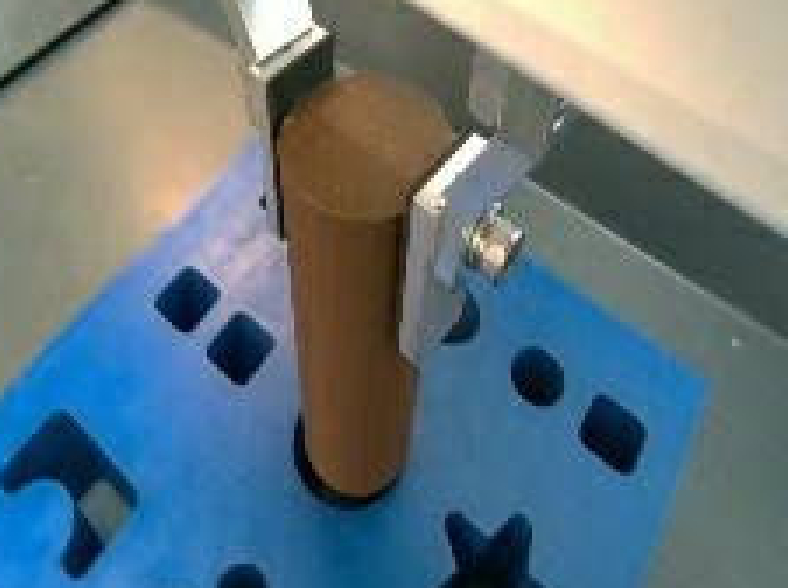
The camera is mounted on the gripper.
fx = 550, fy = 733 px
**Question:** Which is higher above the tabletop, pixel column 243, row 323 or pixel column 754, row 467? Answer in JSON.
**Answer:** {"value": "pixel column 243, row 323"}

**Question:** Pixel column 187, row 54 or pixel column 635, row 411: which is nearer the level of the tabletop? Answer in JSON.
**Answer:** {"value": "pixel column 187, row 54"}

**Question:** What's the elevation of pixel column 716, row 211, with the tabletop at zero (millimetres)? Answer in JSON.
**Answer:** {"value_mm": 35}

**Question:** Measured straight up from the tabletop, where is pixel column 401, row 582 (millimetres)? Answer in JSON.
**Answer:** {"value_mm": 51}

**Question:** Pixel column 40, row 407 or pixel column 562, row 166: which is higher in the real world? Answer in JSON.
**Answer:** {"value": "pixel column 40, row 407"}

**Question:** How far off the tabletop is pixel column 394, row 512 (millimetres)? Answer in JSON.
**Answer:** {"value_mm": 51}

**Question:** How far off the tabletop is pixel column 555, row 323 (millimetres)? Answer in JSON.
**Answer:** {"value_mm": 51}

